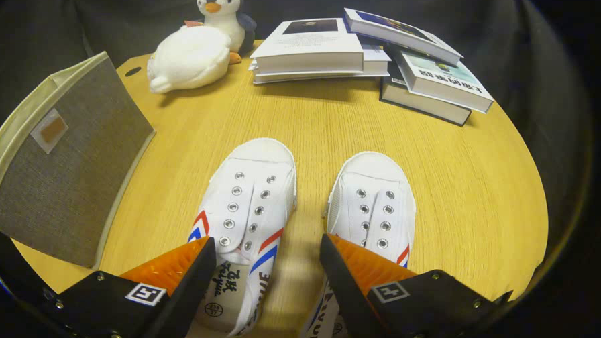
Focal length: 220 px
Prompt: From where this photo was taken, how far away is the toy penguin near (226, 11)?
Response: ~31.8 cm.

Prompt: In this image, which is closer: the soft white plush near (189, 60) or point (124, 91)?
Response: Point (124, 91).

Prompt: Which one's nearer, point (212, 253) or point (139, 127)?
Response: Point (212, 253).

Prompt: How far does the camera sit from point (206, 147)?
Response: ~28.2 cm.

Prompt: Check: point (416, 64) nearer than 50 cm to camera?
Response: Yes.

